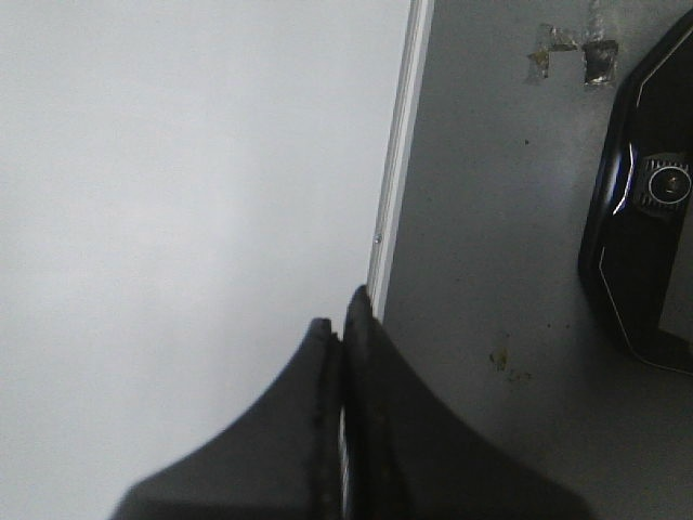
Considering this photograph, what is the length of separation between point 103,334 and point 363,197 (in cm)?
14.1

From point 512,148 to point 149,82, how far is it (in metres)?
0.792

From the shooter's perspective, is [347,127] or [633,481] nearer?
[347,127]

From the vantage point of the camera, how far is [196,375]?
267mm

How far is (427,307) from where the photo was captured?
98.3cm

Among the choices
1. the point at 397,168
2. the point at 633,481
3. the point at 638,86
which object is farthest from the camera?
the point at 633,481

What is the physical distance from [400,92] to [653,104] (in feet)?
2.110

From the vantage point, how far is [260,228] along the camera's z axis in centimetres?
25.4

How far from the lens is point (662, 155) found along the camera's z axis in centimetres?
74.8

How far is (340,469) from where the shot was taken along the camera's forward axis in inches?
2.78

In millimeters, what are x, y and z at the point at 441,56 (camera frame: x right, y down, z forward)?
(162, -308, 918)

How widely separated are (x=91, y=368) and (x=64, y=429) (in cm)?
3.1

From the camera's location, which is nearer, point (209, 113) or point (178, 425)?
point (209, 113)

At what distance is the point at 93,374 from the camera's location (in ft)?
0.797

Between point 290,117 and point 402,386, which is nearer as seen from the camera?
point 402,386

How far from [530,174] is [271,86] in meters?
0.757

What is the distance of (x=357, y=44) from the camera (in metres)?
0.257

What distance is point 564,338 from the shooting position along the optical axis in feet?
3.054

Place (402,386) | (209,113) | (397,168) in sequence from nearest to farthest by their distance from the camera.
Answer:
(402,386) < (209,113) < (397,168)

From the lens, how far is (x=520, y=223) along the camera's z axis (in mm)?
926

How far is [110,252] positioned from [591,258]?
2.633 ft

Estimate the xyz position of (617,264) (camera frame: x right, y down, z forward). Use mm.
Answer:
(406, 43, 804)

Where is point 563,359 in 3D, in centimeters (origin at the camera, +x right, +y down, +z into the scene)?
(37.8, 21.5, 93.5)
